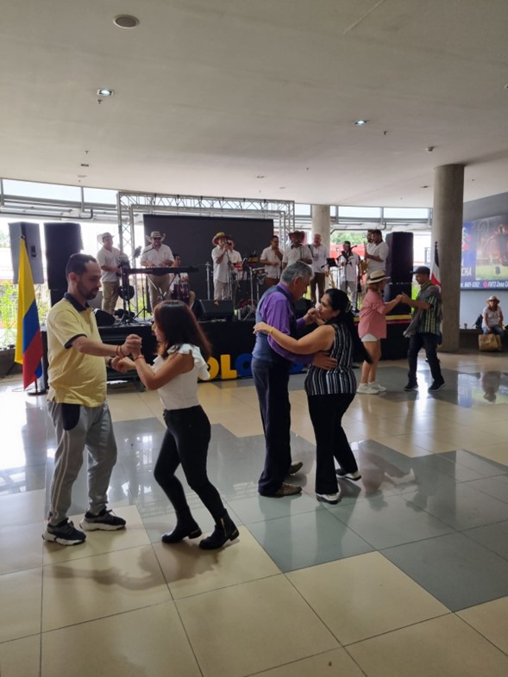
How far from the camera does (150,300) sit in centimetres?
948

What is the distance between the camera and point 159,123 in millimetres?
6805

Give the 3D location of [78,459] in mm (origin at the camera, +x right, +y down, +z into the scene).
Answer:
(-940, 648, 2537)

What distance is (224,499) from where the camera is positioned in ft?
10.3

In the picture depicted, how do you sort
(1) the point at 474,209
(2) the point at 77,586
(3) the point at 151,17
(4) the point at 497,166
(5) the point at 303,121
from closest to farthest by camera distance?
(2) the point at 77,586 < (3) the point at 151,17 < (5) the point at 303,121 < (4) the point at 497,166 < (1) the point at 474,209

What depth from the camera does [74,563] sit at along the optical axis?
2.41m

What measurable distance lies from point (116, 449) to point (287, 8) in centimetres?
377

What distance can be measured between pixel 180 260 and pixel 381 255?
15.9 feet

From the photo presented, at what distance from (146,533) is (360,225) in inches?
556

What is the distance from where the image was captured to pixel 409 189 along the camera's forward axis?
12078 millimetres

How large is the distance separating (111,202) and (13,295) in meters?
3.95

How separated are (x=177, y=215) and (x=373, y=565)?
34.9ft

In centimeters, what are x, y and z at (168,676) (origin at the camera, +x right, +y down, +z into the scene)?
(-31, 121, 170)

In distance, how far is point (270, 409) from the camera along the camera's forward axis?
3.01 m

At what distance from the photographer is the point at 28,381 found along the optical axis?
19.5ft

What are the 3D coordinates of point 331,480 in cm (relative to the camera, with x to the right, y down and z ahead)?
(49, 90, 302)

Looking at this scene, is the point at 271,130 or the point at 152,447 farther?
the point at 271,130

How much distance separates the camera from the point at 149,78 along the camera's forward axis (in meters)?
5.32

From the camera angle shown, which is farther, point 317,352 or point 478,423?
point 478,423

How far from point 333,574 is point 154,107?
5.94 meters

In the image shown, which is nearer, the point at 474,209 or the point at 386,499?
the point at 386,499

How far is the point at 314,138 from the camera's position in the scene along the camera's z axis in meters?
7.61

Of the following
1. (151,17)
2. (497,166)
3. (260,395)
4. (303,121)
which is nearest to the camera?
(260,395)
